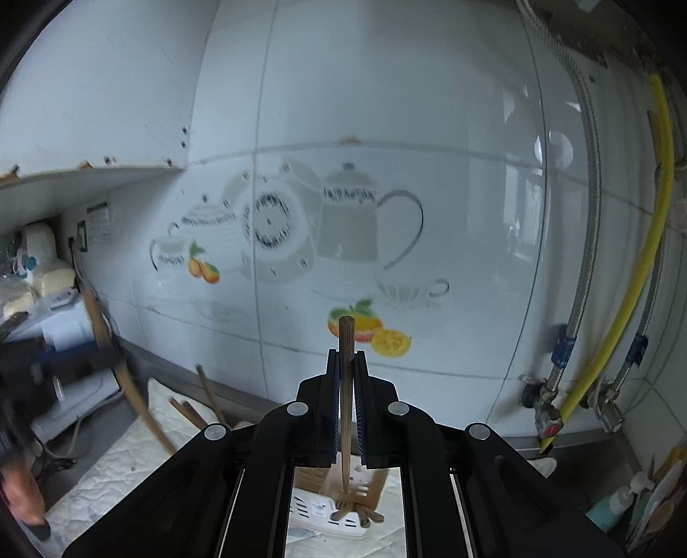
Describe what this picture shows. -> A black gripper holds a wooden stick over a white slotted container on a kitchen counter, in front of white tiles decorated with teapots and fruit, with a yellow hose and metal hoses on the right.
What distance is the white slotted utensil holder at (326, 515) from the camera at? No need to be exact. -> About 9 inches.
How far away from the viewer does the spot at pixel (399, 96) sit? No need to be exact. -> About 8 inches.
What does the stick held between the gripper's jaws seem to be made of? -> It seems to be made of wood.
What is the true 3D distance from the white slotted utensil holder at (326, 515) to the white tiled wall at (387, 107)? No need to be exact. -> About 18 inches.
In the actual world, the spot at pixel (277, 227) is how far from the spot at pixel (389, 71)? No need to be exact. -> About 9 inches.
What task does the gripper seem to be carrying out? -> handling a wooden utensil
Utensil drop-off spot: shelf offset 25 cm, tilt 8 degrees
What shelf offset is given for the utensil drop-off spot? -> The shelf offset is 25 cm.
